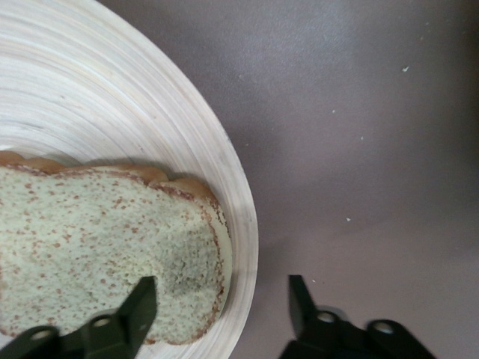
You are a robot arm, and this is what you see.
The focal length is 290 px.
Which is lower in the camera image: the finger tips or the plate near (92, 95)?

the finger tips

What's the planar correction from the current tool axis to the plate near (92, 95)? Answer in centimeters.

7.1 cm left, 10.7 cm up

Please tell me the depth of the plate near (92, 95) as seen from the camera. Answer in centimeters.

15.8 cm

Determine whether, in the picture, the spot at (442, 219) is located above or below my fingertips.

above

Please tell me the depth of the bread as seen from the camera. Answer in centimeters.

16.0 cm

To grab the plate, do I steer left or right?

left

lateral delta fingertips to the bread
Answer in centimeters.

7.6 cm left

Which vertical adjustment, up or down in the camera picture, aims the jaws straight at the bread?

up

